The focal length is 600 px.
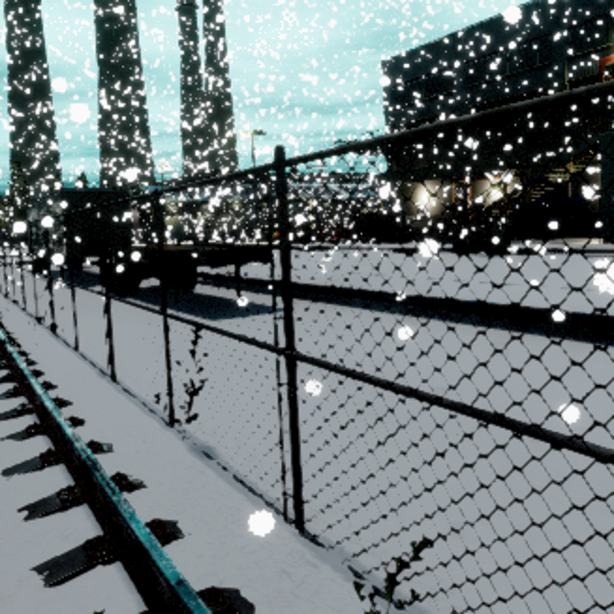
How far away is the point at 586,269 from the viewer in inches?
759

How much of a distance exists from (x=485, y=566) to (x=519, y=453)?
78.2 inches

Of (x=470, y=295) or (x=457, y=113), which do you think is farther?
(x=457, y=113)

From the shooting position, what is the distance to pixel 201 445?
4.77 meters

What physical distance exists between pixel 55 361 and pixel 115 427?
3.26 metres

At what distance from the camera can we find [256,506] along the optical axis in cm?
374

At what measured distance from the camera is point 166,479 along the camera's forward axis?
4.04 m

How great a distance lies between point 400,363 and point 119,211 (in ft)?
61.5

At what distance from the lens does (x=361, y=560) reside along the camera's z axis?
10.4 feet

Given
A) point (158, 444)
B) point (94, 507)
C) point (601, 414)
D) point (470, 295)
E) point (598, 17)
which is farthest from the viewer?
point (598, 17)

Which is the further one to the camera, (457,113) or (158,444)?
(457,113)

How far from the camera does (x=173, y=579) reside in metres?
2.56

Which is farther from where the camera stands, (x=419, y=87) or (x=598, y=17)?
(x=419, y=87)

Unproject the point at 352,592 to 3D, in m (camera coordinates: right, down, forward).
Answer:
(0.19, 1.28, 2.82)

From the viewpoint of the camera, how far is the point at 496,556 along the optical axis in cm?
323

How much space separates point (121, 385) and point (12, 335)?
4.69 metres

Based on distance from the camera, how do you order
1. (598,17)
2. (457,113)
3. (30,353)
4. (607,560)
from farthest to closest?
1. (457,113)
2. (598,17)
3. (30,353)
4. (607,560)

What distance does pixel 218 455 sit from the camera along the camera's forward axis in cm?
462

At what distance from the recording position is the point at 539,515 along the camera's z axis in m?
3.72

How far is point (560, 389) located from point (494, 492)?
12.2 feet

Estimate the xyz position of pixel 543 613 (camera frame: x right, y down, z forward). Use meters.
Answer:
(1.02, 1.32, 2.78)

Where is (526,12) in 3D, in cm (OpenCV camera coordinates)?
(1406, -1910, 3830)

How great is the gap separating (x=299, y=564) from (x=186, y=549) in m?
0.59
